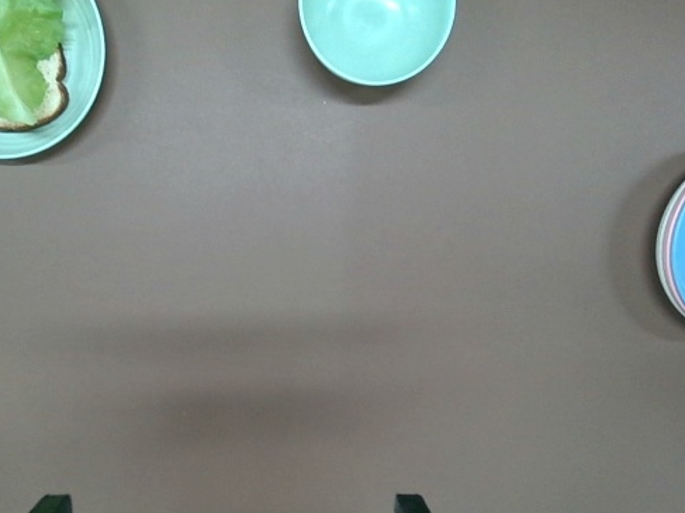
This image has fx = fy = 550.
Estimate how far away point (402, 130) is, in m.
0.53
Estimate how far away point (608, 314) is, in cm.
56.2
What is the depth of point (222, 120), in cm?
52.2
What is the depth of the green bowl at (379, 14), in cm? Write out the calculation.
Physical span ~ 13.1 cm
Edges: (301, 21), (452, 21)
Apparent span = 452 - 301 = 151 px
Distance = focal length * physical span / apparent span = 550 * 13.1 / 151 = 47.7 cm
